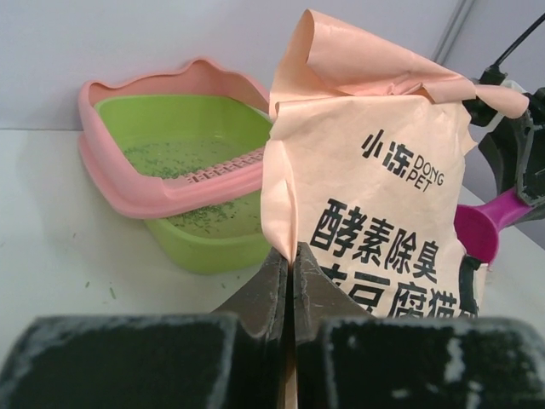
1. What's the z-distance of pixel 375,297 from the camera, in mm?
171 mm
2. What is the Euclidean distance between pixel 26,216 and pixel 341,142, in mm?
449 mm
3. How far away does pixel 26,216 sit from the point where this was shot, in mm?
452 mm
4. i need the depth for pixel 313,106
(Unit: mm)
126 mm
